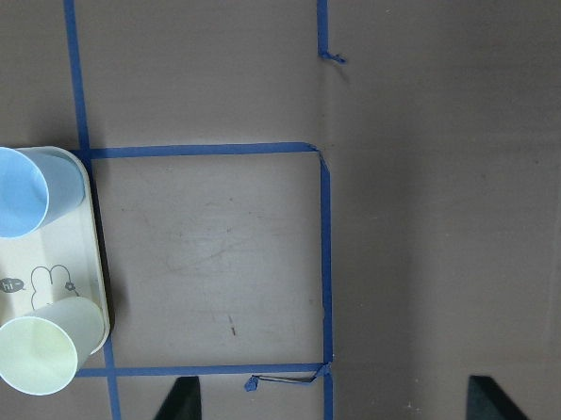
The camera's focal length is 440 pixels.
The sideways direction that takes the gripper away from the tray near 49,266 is right.
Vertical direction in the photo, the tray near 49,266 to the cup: down.
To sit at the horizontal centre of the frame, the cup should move right.
